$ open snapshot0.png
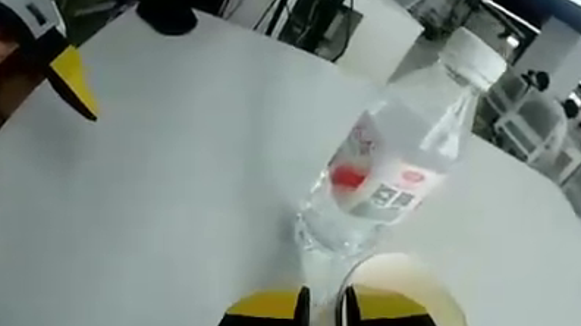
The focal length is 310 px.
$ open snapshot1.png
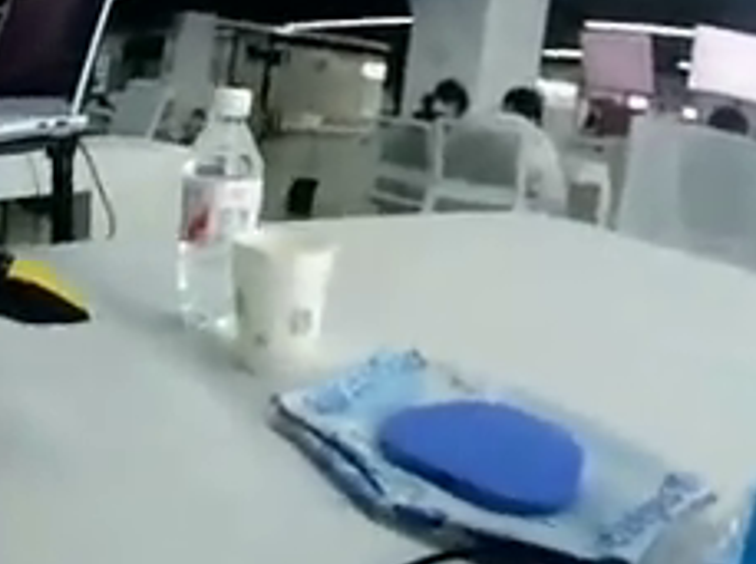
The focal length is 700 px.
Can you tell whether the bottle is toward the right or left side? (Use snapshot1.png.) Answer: left
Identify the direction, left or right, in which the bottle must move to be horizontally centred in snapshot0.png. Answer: left
